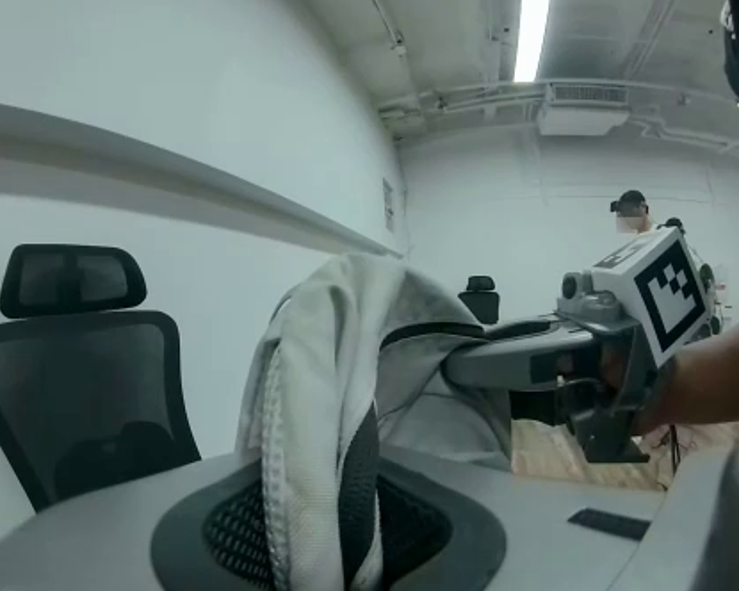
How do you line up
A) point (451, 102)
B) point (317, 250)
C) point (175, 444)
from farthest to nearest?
point (451, 102)
point (317, 250)
point (175, 444)

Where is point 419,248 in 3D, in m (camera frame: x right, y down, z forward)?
(0.597, -0.560, 3.238)

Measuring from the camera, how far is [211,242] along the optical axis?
870 mm

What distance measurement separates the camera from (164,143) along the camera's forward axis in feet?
1.792

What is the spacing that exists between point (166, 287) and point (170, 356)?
24.2cm

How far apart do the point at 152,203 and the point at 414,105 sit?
9.129ft

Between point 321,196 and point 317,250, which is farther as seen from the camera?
point 317,250

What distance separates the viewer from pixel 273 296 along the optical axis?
47.23 inches

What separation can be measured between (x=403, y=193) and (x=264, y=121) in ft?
8.271

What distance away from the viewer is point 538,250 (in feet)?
9.255

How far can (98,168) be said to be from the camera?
1.561ft

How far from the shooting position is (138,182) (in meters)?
0.596

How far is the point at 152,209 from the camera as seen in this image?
64.7cm

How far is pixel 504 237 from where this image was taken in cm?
293.6

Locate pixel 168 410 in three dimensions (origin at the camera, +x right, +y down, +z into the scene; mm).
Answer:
(-519, 305, 544)

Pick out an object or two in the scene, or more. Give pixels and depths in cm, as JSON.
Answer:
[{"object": "chair", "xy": [81, 390], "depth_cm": 35.9}]

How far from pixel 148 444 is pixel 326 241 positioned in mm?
1489

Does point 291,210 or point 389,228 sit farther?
point 389,228
